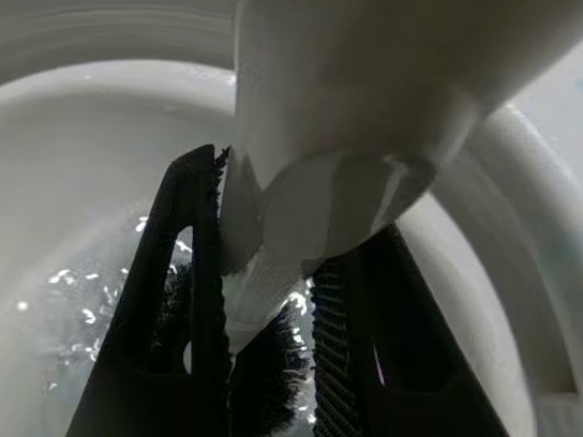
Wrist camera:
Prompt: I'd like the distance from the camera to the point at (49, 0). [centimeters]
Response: 20.7 cm

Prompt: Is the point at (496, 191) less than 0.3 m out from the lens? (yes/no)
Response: Yes

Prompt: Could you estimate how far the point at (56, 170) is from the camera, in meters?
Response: 0.288 m

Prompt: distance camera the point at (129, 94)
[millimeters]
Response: 262 mm

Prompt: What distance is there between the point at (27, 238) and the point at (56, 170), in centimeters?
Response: 4.0 cm

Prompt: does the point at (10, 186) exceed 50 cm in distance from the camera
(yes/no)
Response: No

